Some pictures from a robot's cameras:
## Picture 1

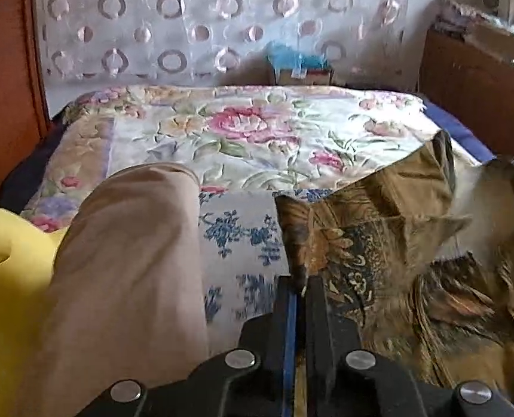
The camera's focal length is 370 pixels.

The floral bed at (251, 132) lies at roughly 3.7 feet from the camera.
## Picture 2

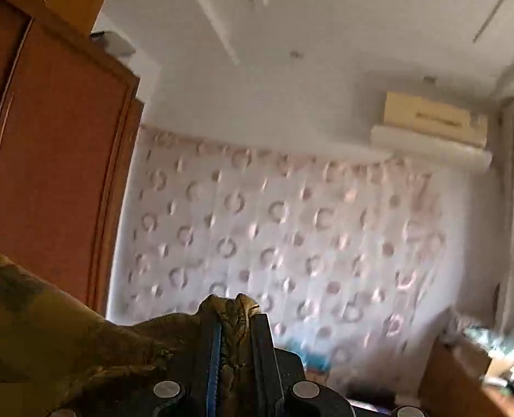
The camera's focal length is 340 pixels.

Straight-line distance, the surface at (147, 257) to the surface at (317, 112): 5.4 feet.
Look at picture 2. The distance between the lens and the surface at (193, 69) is 8.5 feet.
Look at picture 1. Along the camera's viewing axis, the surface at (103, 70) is 6.0 feet out.
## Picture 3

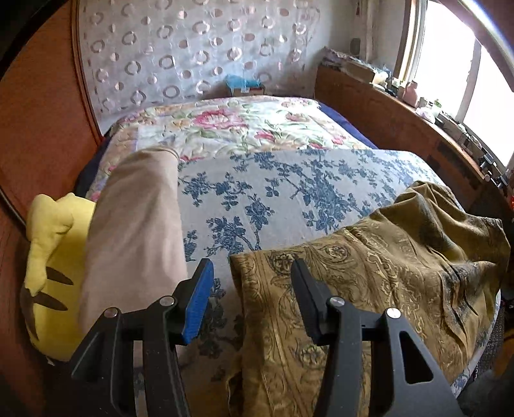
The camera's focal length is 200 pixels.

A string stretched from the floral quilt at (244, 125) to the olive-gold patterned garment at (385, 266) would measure 3.1 feet.
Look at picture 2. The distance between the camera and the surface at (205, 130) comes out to 8.2 feet.
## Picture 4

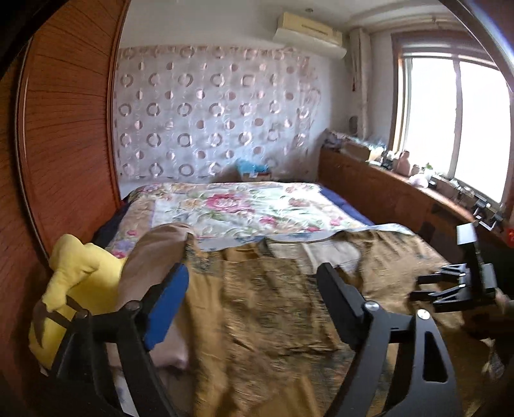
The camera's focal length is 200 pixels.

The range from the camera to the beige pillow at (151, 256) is 0.9 feet.
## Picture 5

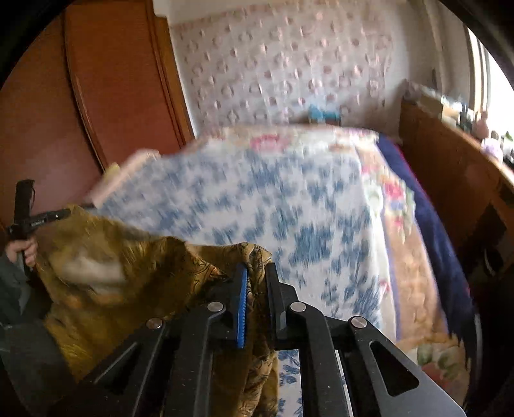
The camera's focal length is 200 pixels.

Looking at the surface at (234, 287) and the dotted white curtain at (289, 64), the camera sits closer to the surface at (234, 287).
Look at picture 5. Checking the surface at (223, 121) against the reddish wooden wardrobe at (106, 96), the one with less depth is the reddish wooden wardrobe at (106, 96).
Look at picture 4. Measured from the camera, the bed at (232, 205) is 3.8 feet away.
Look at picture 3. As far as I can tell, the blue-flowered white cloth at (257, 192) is 0.8 feet from the camera.
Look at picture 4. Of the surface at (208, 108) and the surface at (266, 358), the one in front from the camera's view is the surface at (266, 358).
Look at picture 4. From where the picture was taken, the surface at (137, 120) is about 5.2 feet away.
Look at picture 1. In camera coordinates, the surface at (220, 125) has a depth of 3.7 feet.
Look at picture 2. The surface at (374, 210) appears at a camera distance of 7.2 feet.
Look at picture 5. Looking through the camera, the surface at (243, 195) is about 1.1 feet away.
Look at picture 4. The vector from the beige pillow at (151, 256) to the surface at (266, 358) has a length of 0.7 feet.
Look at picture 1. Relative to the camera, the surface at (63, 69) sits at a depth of 5.8 feet.
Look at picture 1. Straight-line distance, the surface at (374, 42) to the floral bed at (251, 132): 4.4 feet.
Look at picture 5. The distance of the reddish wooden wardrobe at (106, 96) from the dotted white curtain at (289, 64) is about 5.5 feet.
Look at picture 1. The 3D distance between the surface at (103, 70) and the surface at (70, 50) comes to 0.8 feet.
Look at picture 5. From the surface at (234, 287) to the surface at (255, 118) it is 7.4 feet.
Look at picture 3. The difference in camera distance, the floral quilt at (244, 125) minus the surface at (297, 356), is 2.7 feet.
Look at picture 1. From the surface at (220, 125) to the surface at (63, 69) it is 4.2 feet.
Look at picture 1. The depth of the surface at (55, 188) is 2.3 feet.
